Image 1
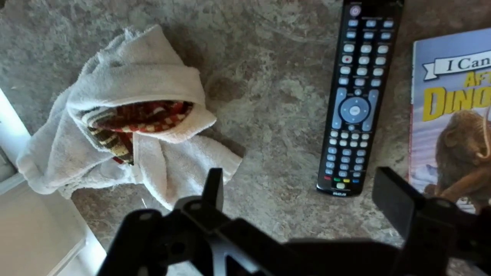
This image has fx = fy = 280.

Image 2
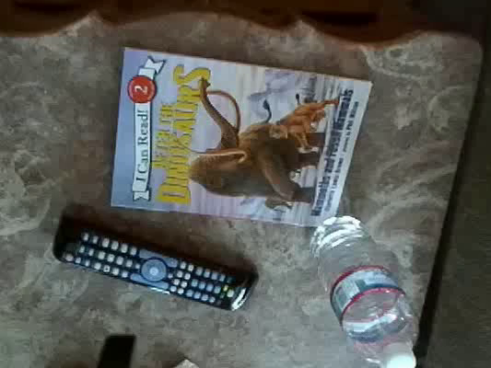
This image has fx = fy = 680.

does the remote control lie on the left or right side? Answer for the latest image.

left

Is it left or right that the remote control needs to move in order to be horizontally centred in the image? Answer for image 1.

left

